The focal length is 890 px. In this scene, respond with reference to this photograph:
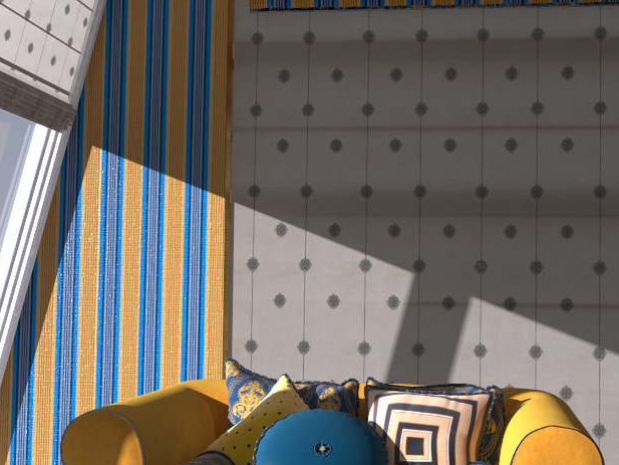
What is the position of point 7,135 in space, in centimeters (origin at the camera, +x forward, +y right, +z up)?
(2940, -968, 312)

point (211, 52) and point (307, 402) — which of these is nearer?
point (307, 402)

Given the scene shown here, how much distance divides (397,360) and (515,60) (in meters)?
1.83

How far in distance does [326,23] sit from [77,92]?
1.52 m

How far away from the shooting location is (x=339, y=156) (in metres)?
5.17

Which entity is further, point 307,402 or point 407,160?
point 407,160

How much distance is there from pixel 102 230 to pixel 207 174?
0.71 meters

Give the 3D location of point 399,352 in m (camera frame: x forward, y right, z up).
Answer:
(5.04, 0.52, -0.68)

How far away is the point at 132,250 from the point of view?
209 inches

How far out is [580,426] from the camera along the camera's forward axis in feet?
9.60

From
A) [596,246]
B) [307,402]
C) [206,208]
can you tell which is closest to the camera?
[307,402]

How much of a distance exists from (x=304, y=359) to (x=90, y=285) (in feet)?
4.40

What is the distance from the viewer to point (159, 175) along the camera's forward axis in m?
5.31

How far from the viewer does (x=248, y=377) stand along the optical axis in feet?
11.9

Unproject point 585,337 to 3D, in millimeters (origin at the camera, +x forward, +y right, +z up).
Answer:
(4870, 1540, -588)

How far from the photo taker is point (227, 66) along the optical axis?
5296 mm

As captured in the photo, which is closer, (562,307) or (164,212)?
(562,307)

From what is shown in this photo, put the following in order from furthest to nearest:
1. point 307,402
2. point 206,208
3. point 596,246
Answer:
1. point 206,208
2. point 596,246
3. point 307,402

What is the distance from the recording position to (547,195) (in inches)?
195

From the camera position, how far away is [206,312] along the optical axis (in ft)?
17.1

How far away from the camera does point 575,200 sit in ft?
16.2

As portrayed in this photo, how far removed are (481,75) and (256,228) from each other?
157cm

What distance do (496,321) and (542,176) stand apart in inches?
34.0
